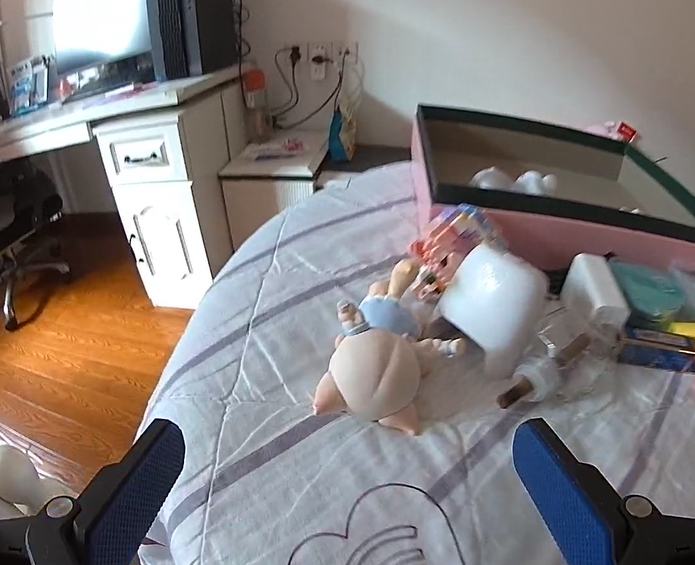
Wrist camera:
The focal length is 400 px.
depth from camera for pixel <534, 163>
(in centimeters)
42.8 centimeters
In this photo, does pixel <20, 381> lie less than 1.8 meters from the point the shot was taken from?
Yes
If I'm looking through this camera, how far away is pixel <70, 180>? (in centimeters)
168.2 centimeters
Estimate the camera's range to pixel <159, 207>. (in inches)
41.5 inches
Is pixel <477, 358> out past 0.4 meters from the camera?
No
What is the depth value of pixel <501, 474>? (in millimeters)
143 millimeters
